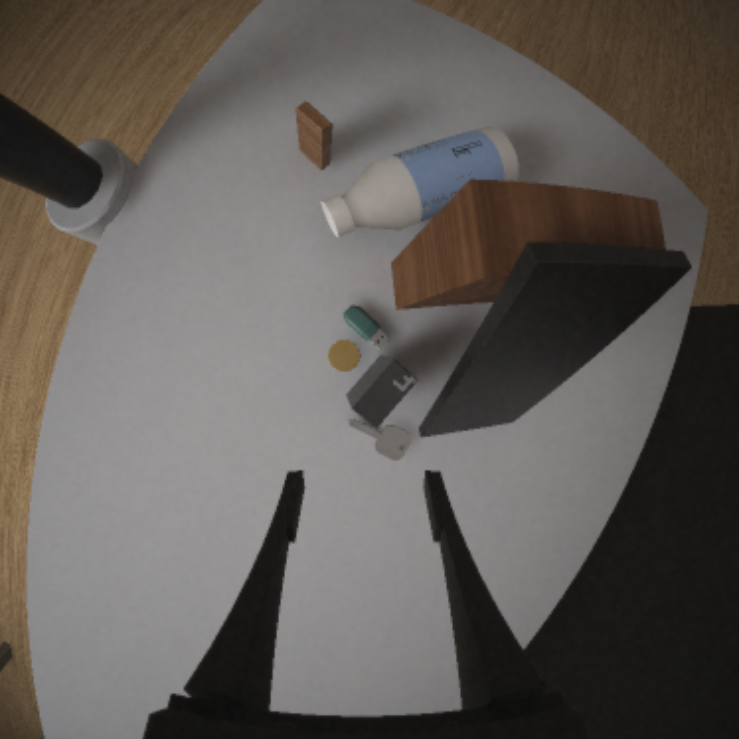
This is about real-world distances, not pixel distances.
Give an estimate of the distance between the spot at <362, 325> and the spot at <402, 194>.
About 10.3 centimetres.
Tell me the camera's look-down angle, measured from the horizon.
About 82°.
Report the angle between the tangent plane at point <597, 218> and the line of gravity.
About 90°.
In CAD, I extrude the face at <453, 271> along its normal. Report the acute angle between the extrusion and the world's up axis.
About 90°.
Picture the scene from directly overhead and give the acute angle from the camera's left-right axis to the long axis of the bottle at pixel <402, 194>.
About 26°.
